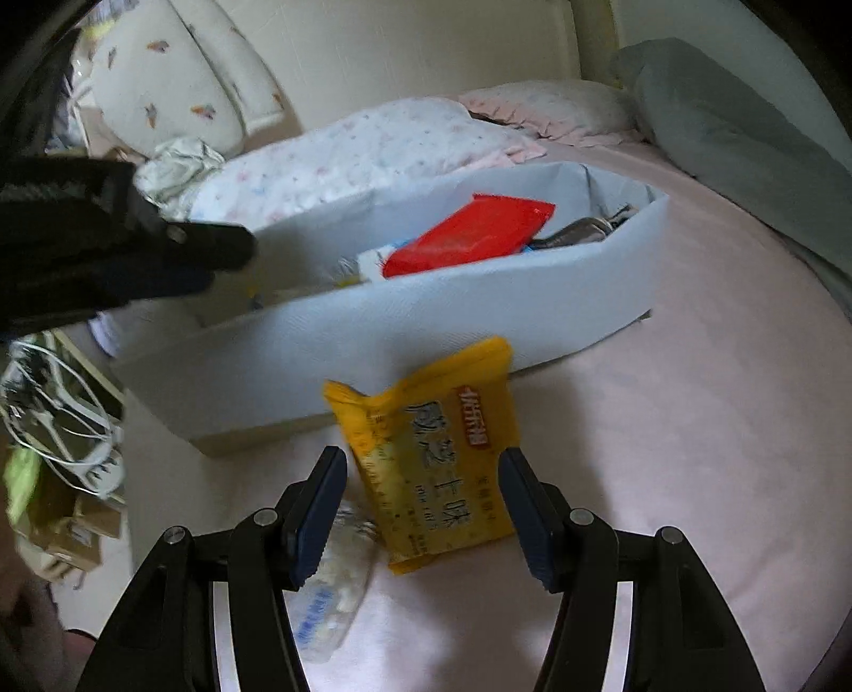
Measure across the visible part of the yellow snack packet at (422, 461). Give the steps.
True size ≈ 6.6 cm
Edges: (362, 478), (519, 436)
Apparent size = √((519 − 362)² + (478 − 436)²) = 163 px
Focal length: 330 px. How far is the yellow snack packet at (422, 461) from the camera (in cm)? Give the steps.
Distance from the camera = focal length × true size ÷ apparent size = 330 × 6.6 ÷ 163 = 13.4 cm
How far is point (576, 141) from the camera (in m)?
0.480
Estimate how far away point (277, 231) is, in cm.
19.8
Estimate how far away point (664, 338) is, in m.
0.180
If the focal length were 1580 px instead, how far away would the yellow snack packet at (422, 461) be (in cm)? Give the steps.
Distance from the camera = focal length × true size ÷ apparent size = 1580 × 6.6 ÷ 163 = 64.0 cm
